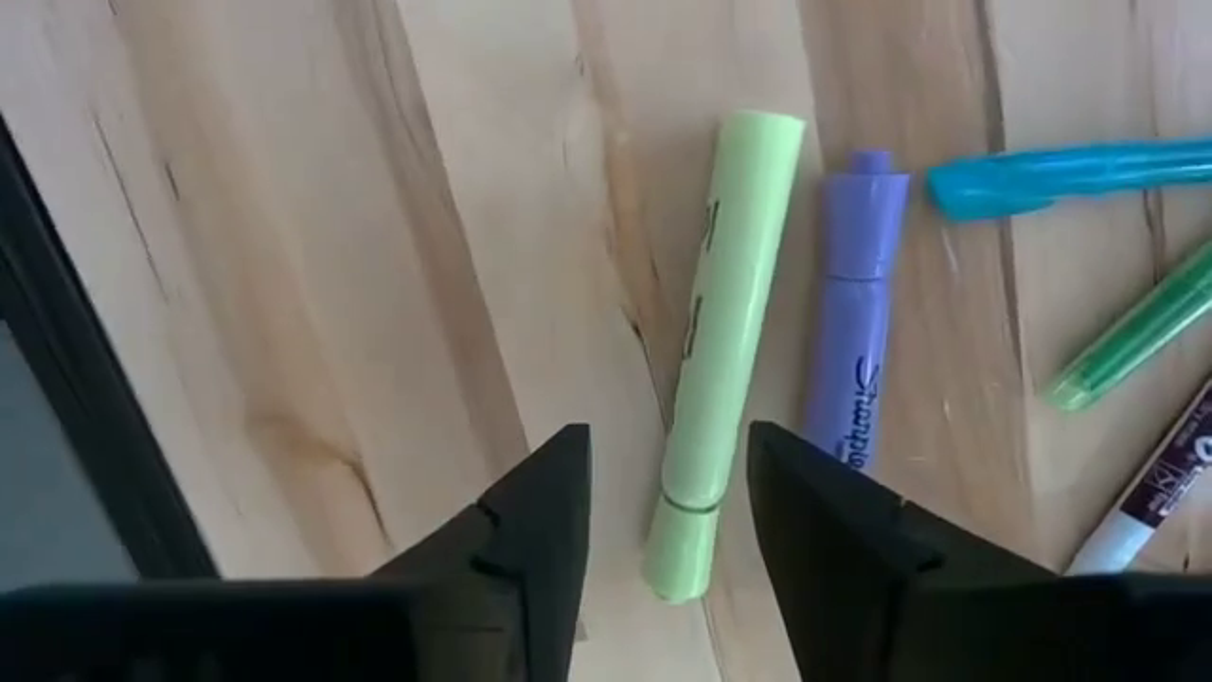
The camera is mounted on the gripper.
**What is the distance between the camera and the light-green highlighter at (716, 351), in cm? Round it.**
15 centimeters from the camera.

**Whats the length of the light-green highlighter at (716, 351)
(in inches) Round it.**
around 5 inches

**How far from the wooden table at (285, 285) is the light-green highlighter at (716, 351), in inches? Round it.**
I'd say 4 inches.

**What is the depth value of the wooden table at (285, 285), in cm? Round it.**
About 15 centimeters from the camera.

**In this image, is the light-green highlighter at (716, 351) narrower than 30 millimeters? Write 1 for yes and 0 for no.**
1

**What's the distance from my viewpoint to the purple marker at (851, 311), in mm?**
142 millimeters.

